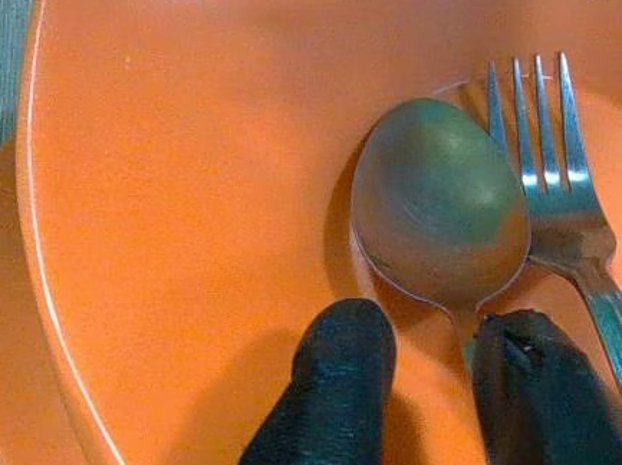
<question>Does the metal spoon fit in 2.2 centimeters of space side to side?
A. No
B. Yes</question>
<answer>A. No</answer>
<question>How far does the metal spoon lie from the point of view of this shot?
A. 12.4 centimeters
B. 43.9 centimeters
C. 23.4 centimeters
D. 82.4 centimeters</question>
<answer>A. 12.4 centimeters</answer>
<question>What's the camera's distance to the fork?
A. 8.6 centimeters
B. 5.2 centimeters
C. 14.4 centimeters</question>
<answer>C. 14.4 centimeters</answer>
